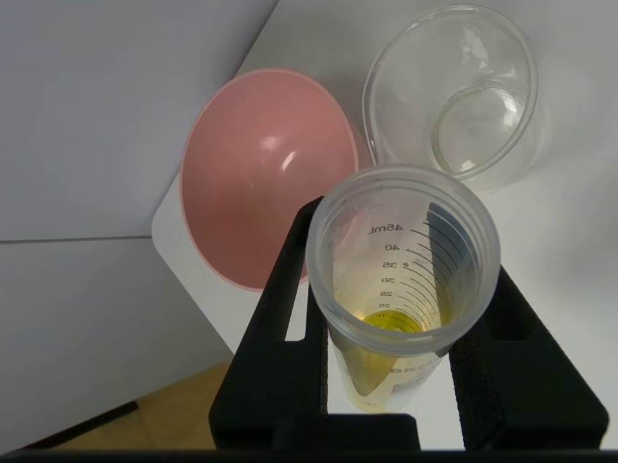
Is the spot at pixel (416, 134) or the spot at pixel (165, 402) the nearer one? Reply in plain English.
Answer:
The spot at pixel (416, 134) is the nearer one.
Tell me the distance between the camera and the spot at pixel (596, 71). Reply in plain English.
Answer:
23.9 centimeters, roughly.
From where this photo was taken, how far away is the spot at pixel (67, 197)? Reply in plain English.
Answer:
Roughly 36.5 centimeters.
